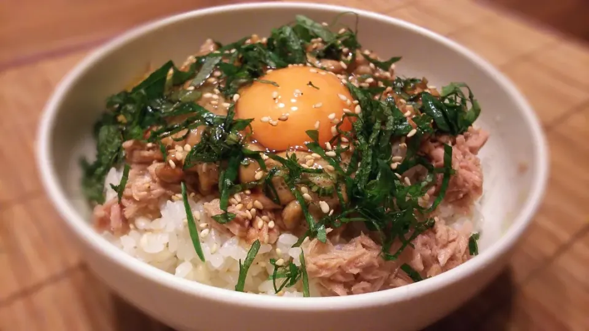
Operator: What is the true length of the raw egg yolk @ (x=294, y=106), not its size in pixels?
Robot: 3.7 centimeters
